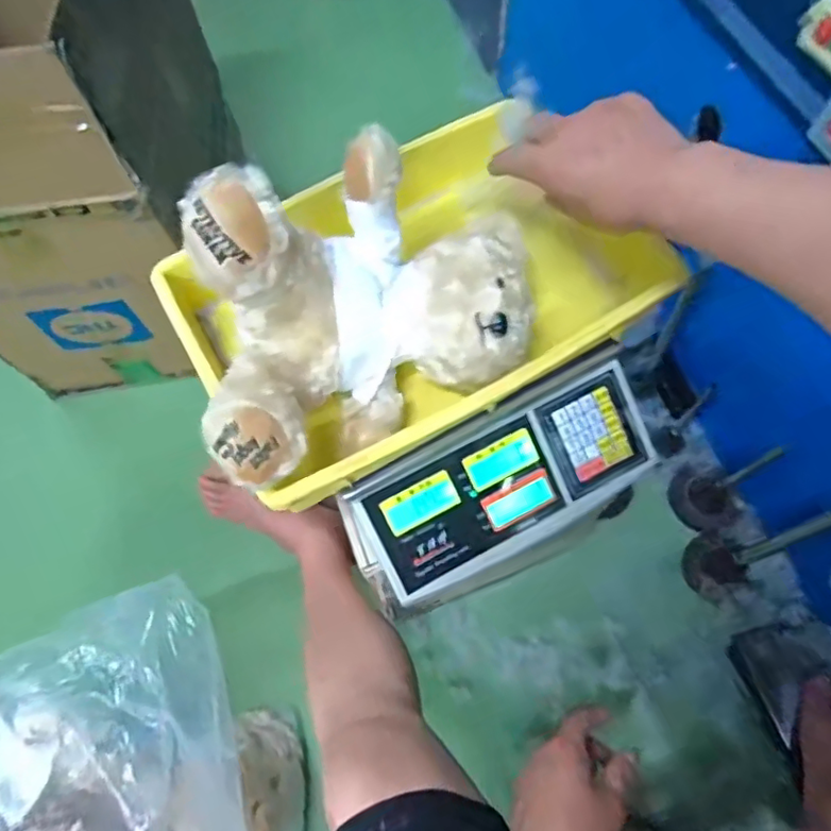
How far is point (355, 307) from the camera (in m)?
0.321
